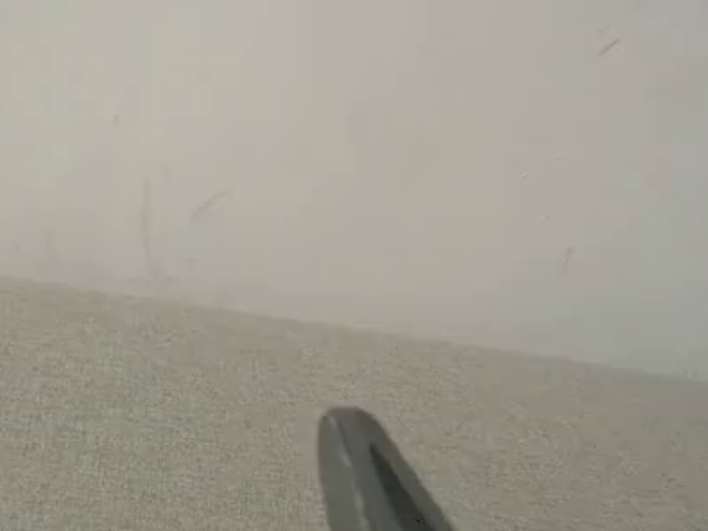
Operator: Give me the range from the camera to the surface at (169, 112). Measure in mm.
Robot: 511
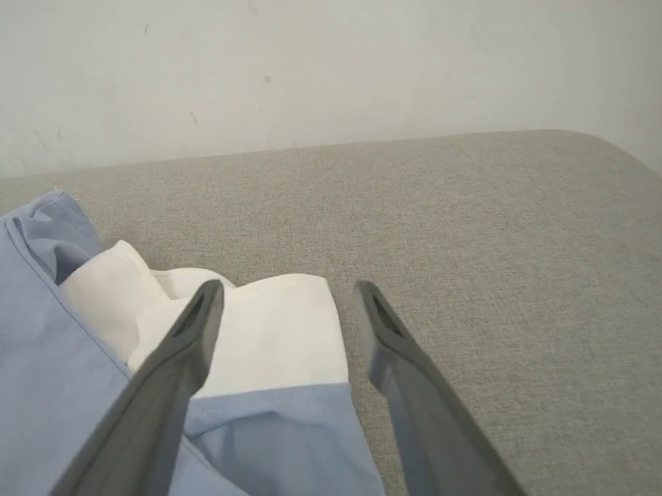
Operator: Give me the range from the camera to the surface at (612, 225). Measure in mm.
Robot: 310
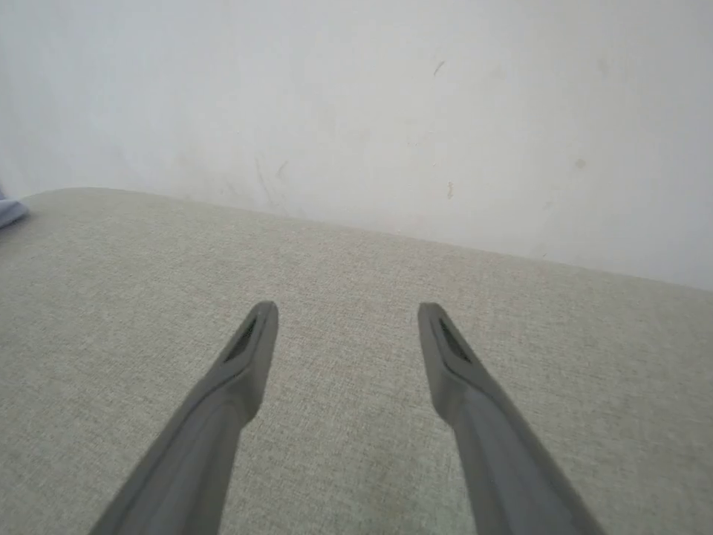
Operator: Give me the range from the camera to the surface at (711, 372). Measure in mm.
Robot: 195
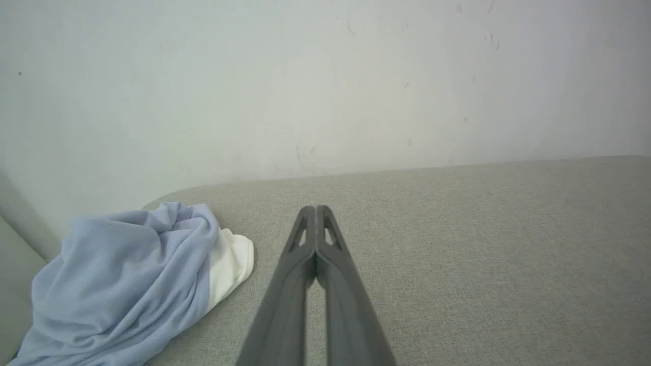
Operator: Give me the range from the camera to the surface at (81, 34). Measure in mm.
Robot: 433
